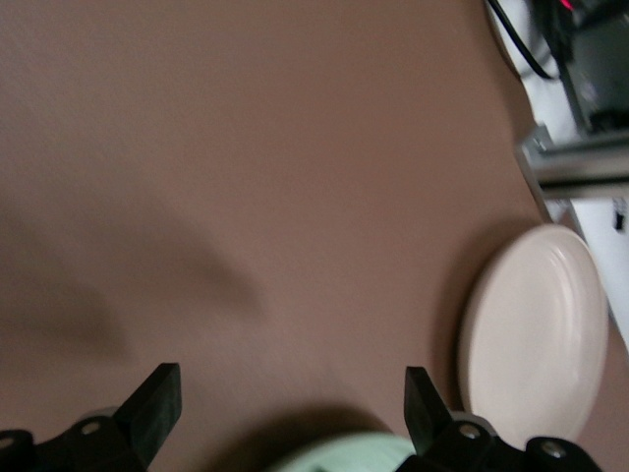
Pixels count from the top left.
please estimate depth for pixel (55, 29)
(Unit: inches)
6.1
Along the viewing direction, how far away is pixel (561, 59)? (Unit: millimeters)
342
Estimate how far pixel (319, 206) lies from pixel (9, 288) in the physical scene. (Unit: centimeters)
15.1
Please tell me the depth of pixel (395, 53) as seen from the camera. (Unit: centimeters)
25.3
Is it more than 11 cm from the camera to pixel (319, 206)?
yes
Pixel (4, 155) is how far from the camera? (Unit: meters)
0.149
